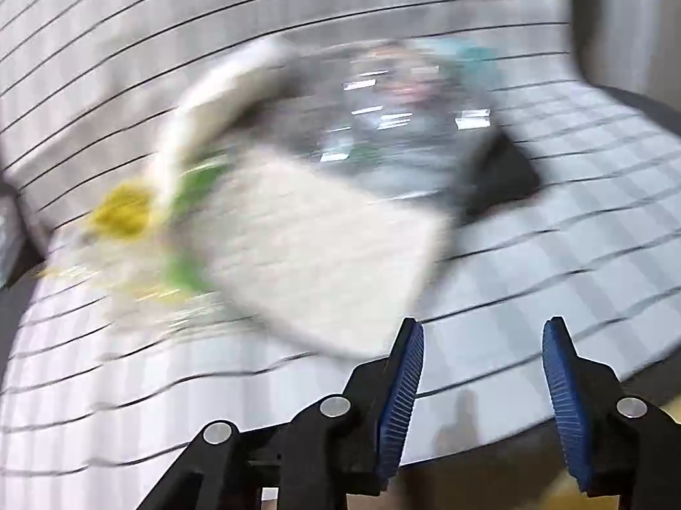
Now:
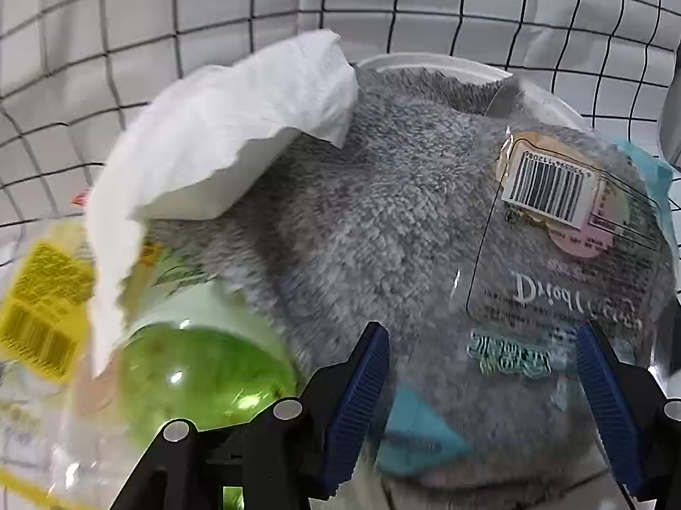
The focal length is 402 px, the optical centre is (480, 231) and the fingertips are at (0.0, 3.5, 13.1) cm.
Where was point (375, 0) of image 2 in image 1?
[309, 16]
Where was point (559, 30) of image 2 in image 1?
[452, 2]
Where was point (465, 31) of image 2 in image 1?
[378, 20]
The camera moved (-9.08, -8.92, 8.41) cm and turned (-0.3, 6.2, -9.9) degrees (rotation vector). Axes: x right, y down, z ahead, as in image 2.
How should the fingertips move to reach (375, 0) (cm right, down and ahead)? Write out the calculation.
Match in image 1: (309, 16)
Lens distortion: too large to triangulate
Estimated depth ≈ 21.6 cm
Right of the camera ≈ -6.6 cm
Down from the camera ≈ -14.5 cm
From the fingertips = (right, down, depth) − fingertips = (-6.6, -14.5, 21.6) − (0.0, 3.5, 13.1) = (-6.6, -18.0, 8.5) cm
Between the fingers? no
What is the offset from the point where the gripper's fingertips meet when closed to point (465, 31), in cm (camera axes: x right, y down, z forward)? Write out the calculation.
Match in image 1: (378, 20)
Lens distortion: too large to triangulate
Estimated depth ≈ 25.7 cm
Right of the camera ≈ -1.1 cm
Down from the camera ≈ -14.0 cm
From the fingertips = (right, down, depth) − fingertips = (-1.1, -14.0, 25.7) − (0.0, 3.5, 13.1) = (-1.1, -17.5, 12.6) cm
Between the fingers? no
